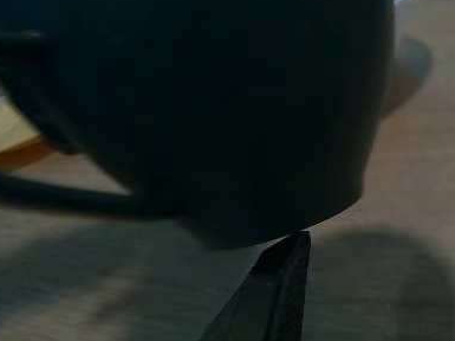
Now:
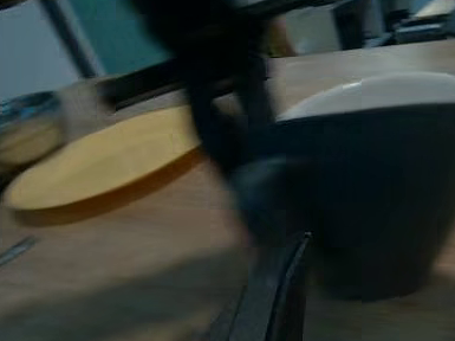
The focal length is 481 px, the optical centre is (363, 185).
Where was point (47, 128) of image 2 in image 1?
out of view
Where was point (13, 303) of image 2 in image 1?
out of view
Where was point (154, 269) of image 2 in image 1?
hidden
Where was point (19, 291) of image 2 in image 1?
out of view
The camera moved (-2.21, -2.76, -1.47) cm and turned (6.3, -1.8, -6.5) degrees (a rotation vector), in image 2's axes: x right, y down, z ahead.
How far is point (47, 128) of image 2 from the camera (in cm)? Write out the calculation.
Same point in image 1: out of view, so can't triangulate
Depth ~ 52.2 cm
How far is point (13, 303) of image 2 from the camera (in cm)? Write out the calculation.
Same point in image 1: out of view, so can't triangulate
Depth ~ 31.0 cm
